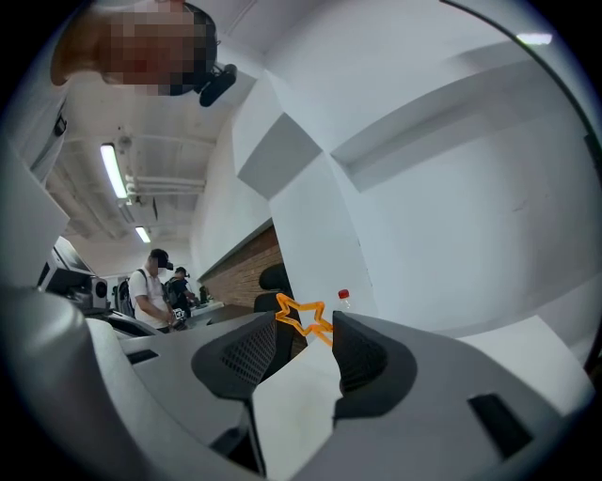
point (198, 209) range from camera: 2327 mm
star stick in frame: 1
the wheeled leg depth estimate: not in frame
